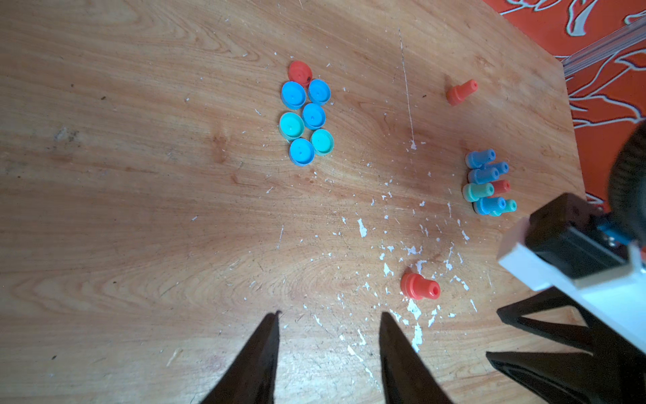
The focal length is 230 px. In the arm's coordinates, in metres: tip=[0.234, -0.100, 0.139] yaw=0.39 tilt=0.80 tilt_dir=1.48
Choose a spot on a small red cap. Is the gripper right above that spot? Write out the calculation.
Small red cap: pixel (299, 73)
Spot straight below the gripper: (267, 285)
Error right in the picture ≈ 0.021 m
Error up in the picture ≈ 0.209 m
Picture right, in the arm's axes = (cos(yaw), sin(yaw)) = (cos(0.39), sin(0.39)) = (0.925, 0.380)
Picture up, in the arm's axes = (-sin(yaw), cos(yaw)) = (-0.380, 0.925)
Move = error right × picture right + error up × picture up = 0.021 × (0.925, 0.380) + 0.209 × (-0.380, 0.925) = (-0.060, 0.201) m
Target = tip + move = (0.234, -0.100) + (-0.060, 0.201) = (0.174, 0.101) m
Distance to move = √((-0.060)² + 0.201²) = 0.210 m
Lined up (within 0.02 m)? 0.210 ≥ 0.02, so no
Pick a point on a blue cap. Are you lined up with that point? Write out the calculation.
Blue cap: pixel (301, 149)
Spot straight below the gripper: (267, 285)
Error right in the picture ≈ 0.027 m
Error up in the picture ≈ 0.125 m
Picture right, in the arm's axes = (cos(yaw), sin(yaw)) = (cos(0.39), sin(0.39)) = (0.925, 0.380)
Picture up, in the arm's axes = (-sin(yaw), cos(yaw)) = (-0.380, 0.925)
Move = error right × picture right + error up × picture up = 0.027 × (0.925, 0.380) + 0.125 × (-0.380, 0.925) = (-0.023, 0.126) m
Target = tip + move = (0.234, -0.100) + (-0.023, 0.126) = (0.211, 0.026) m
Distance to move = √((-0.023)² + 0.126²) = 0.128 m
Lined up (within 0.02 m)? 0.128 ≥ 0.02, so no
